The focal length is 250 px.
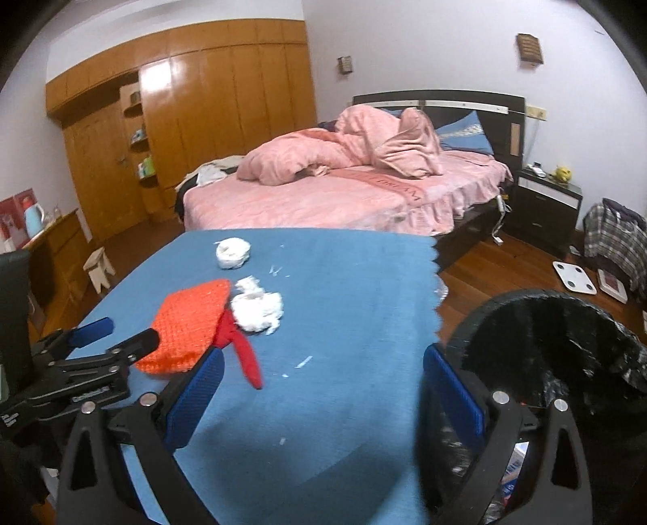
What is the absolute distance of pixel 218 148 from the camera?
8.495 feet

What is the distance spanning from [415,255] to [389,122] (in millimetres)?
1044

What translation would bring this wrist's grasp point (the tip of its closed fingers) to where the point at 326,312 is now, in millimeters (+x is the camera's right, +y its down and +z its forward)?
(2, 6, 156)

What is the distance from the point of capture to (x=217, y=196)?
1016 millimetres

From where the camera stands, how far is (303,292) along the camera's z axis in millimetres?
322

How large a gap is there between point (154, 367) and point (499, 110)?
226.6 cm

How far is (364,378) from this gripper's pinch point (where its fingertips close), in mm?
104

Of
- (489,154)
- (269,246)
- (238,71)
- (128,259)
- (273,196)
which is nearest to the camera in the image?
(269,246)

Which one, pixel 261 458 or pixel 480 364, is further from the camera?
pixel 480 364

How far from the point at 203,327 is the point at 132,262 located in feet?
7.440

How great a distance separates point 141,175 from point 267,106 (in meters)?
1.847

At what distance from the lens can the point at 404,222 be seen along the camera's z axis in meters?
0.824

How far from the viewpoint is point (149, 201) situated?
8.237 feet

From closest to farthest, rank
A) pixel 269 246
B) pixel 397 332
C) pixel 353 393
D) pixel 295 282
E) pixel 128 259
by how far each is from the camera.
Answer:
pixel 353 393 < pixel 397 332 < pixel 295 282 < pixel 269 246 < pixel 128 259

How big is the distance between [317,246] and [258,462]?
333 millimetres

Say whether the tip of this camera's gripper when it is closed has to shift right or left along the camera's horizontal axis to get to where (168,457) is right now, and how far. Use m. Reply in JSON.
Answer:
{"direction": "left", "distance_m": 0.041}

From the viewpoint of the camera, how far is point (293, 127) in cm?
303.6

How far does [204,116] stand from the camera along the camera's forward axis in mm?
2279

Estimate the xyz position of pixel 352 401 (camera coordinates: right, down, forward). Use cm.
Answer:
(2.4, 10.7, 19.2)

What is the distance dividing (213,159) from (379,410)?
3227 millimetres

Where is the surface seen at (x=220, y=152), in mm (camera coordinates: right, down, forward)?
(-1291, -1535, 2631)

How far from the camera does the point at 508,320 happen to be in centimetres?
23.1

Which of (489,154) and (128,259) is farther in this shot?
(128,259)

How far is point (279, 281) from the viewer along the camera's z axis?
347 millimetres

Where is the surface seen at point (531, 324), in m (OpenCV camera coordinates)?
(0.271, 0.064, 0.234)

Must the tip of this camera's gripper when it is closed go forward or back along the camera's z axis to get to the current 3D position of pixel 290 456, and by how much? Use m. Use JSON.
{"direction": "forward", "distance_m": 0.024}

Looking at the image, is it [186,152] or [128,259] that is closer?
[128,259]
